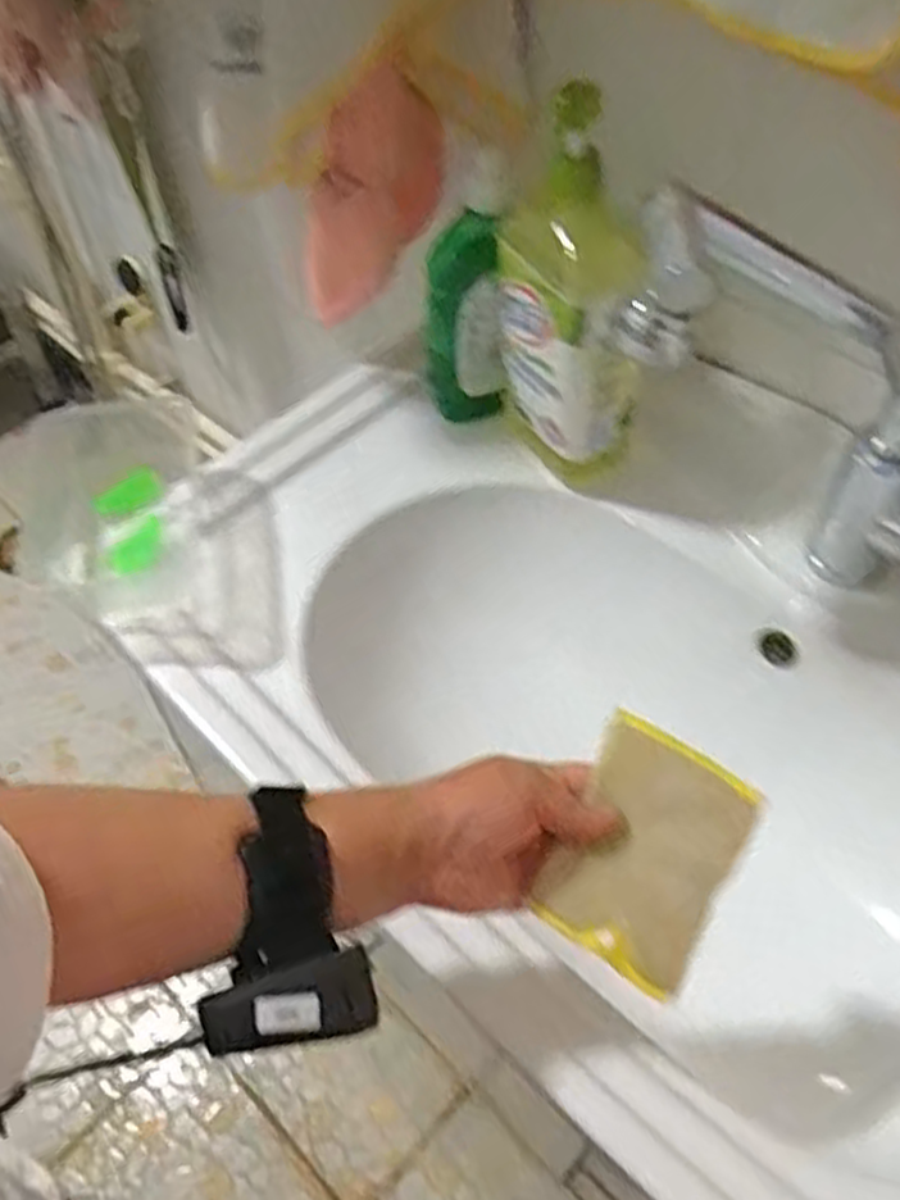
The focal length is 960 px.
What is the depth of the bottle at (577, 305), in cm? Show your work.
Endpoints: (572, 79), (572, 482)
Real span ≈ 27.4 cm
Span in the image = 482 - 79 = 403 px
Depth = focal length * real span / span in the image = 960 * 27.4 / 403 = 65.3 cm
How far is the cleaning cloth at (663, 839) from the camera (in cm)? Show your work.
Endpoints: (698, 750), (600, 959)
Real span ≈ 11.1 cm
Span in the image = sqrt((698 - 600)^2 + (959 - 750)^2) = 231 px
Depth = focal length * real span / span in the image = 960 * 11.1 / 231 = 46.1 cm
